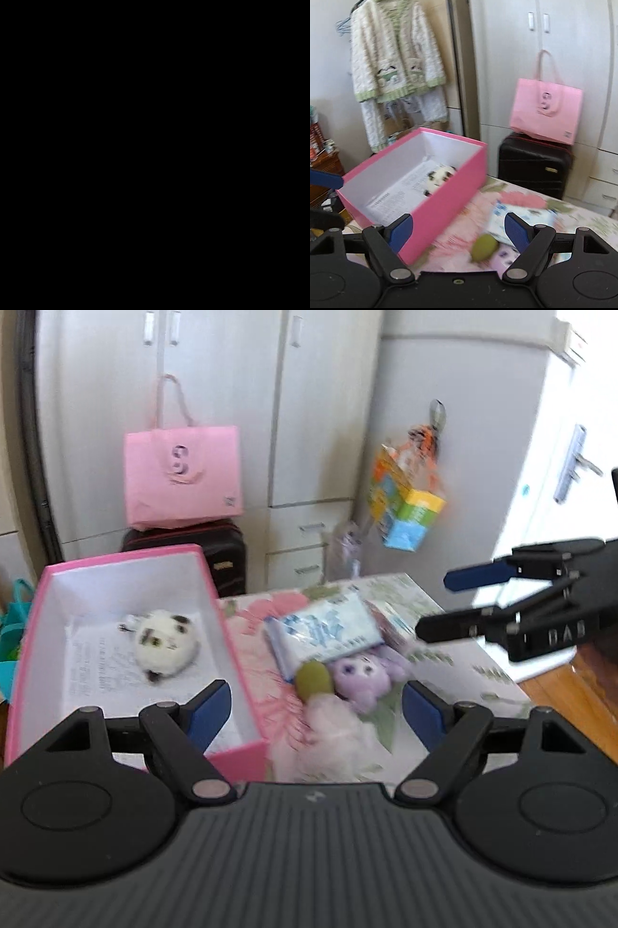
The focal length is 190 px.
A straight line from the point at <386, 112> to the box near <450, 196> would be 137.0 cm long.
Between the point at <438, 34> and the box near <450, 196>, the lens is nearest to the box near <450, 196>.
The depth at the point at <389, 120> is 154.0 cm.
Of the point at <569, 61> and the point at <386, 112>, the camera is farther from the point at <386, 112>.
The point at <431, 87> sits 114.9 cm from the camera.
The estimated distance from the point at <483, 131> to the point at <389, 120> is 81.5 cm.
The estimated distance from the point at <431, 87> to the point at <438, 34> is 38.0 cm.
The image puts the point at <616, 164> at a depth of 83.0 cm.
